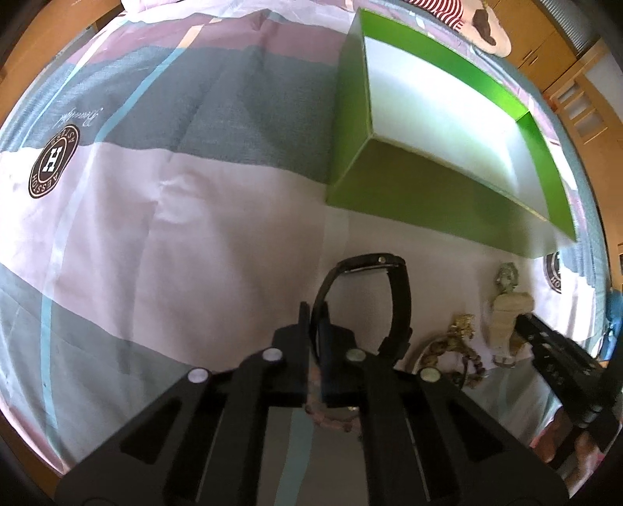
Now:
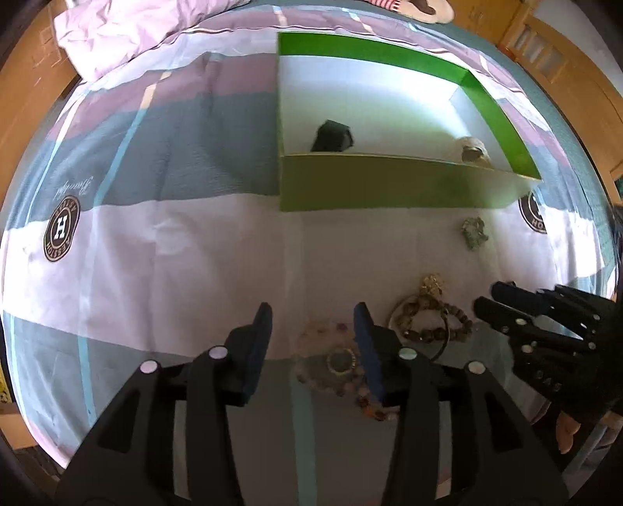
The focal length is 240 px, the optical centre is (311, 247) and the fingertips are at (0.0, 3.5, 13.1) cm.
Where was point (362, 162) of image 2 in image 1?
[437, 171]
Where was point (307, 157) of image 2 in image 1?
[392, 148]
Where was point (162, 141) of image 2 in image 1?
[194, 84]
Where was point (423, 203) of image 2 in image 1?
[469, 235]
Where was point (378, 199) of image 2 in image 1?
[433, 219]
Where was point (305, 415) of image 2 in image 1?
[301, 447]
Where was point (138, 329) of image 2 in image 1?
[113, 307]
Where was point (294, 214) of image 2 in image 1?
[340, 211]
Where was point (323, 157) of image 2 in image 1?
[407, 152]
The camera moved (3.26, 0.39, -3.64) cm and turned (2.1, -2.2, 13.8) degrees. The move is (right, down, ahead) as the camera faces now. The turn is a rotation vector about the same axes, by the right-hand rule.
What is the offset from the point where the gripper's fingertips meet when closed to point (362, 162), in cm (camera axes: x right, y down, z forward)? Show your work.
Same point in image 1: (437, 171)
Lens distortion: too large to triangulate
Depth by eye ≈ 13.8 cm
Right of the camera ≈ 3.1 cm
Down from the camera ≈ -5.2 cm
From the fingertips = (right, down, depth) - fingertips = (3.1, -5.2, 13.8) - (0.0, 3.5, 13.1) = (3.1, -8.7, 0.7) cm
Between the fingers? no
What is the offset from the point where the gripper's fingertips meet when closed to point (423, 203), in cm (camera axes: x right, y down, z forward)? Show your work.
Same point in image 1: (469, 235)
Lens distortion: too large to triangulate
Depth by eye ≈ 20.2 cm
Right of the camera ≈ 10.3 cm
Down from the camera ≈ -4.1 cm
From the fingertips = (right, down, depth) - fingertips = (10.3, -4.1, 20.2) - (0.0, 3.5, 13.1) = (10.3, -7.6, 7.1) cm
Between the fingers? no
